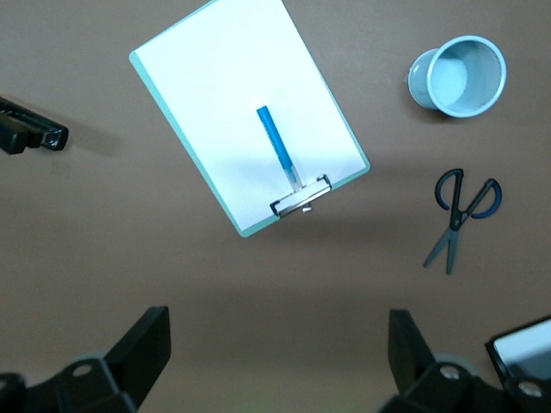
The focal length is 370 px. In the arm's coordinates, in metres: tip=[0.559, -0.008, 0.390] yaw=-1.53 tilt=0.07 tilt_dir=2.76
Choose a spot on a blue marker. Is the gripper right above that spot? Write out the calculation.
Blue marker: pixel (290, 172)
Spot straight below the gripper: (305, 175)
Offset right in the image ≈ -0.021 m
Offset up in the image ≈ 0.007 m
Image right, in the arm's axes = (cos(yaw), sin(yaw)) = (cos(-1.53), sin(-1.53)) = (0.041, -0.999)
Image up, in the arm's axes = (-sin(yaw), cos(yaw)) = (0.999, 0.041)
Move = offset right × image right + offset up × image up = -0.021 × (0.041, -0.999) + 0.007 × (0.999, 0.041) = (0.006, 0.021) m
Target = tip + move = (0.559, -0.008) + (0.006, 0.021) = (0.565, 0.013) m
Length of the move = √(0.006² + 0.021²) = 0.022 m
Lined up (within 0.02 m)? 0.022 ≥ 0.02, so no
